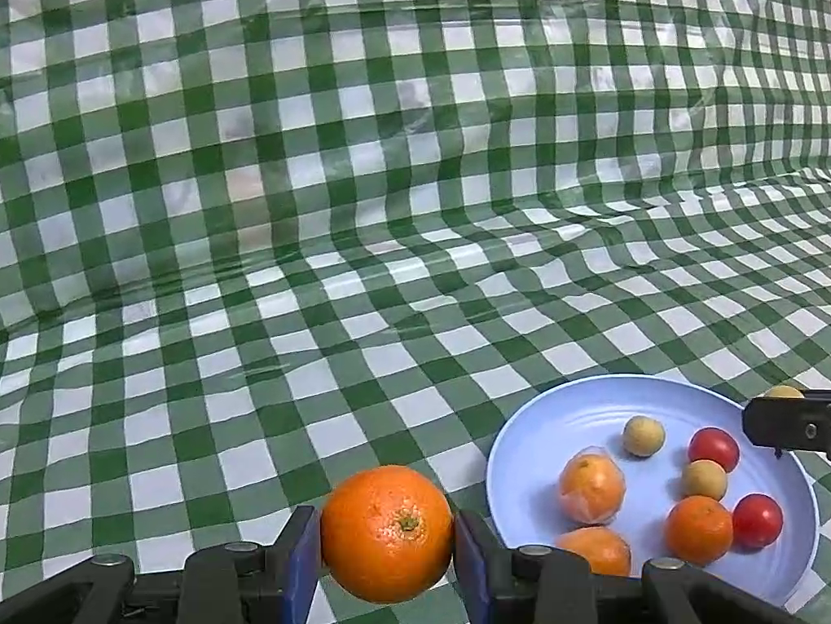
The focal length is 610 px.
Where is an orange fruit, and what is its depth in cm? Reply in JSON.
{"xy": [387, 524], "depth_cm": 14.5}
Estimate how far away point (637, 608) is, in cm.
9.0
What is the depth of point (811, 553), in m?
0.253
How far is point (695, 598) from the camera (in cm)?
8.2
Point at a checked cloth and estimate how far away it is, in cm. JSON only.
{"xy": [237, 185], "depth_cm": 54.2}
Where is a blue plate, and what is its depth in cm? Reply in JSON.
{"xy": [581, 413], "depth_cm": 38.3}
